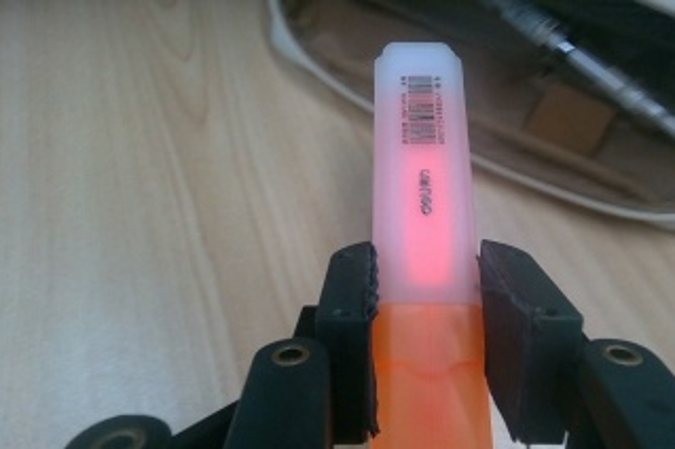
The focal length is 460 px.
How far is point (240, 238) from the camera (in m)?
0.160
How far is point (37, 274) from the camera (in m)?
0.154
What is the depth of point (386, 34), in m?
0.192
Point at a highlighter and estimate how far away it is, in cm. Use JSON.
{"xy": [432, 445], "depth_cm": 7.1}
